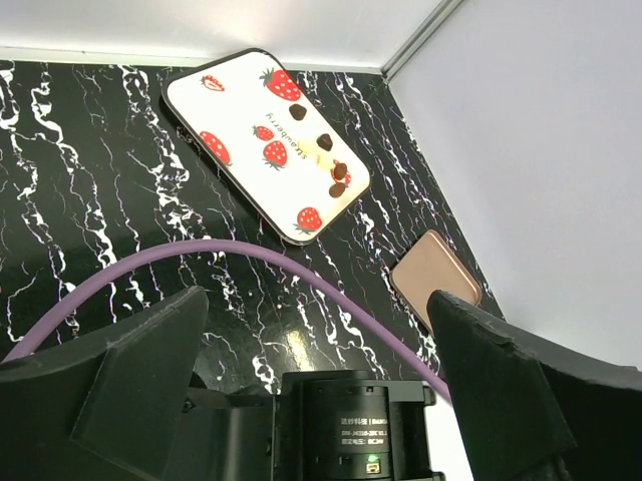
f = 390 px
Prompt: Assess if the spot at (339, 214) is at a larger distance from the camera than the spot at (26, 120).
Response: yep

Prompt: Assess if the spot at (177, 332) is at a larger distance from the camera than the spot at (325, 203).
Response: nope

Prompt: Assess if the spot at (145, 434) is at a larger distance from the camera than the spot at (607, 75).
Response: nope

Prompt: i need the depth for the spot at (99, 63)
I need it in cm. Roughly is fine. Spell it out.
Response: fifty-nine centimetres

